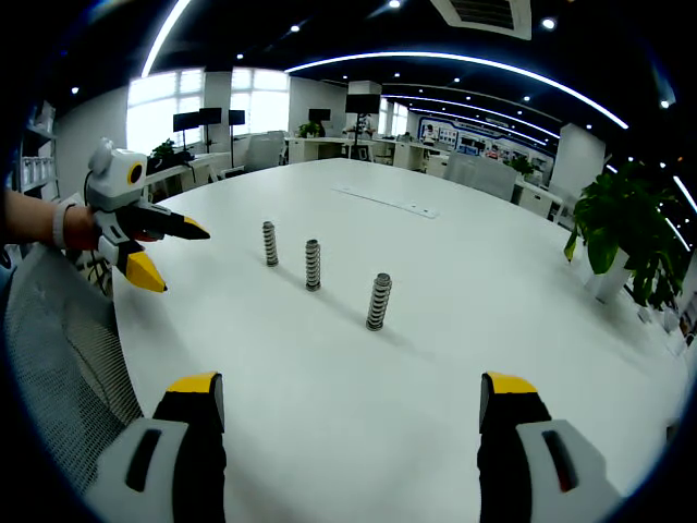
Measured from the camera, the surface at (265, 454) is 11cm away.
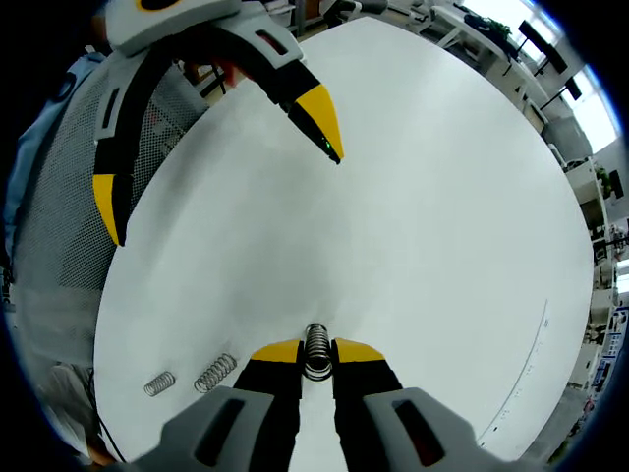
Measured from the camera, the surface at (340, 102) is 19cm away.
